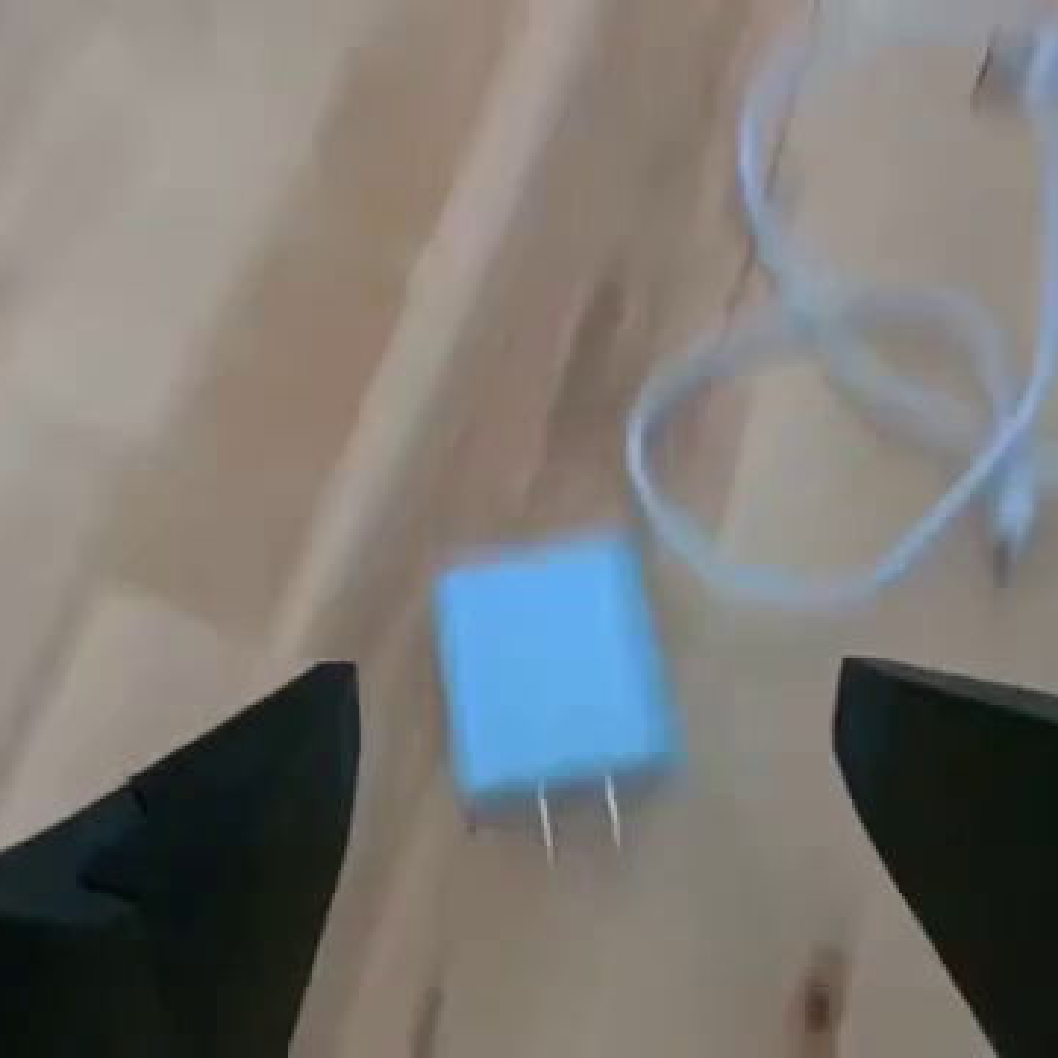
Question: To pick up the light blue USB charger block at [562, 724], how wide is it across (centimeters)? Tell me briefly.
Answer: The width of the light blue USB charger block at [562, 724] is 4.4 cm.

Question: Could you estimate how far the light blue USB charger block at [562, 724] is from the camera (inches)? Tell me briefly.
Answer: The light blue USB charger block at [562, 724] appears at a camera distance of 7.4 in.

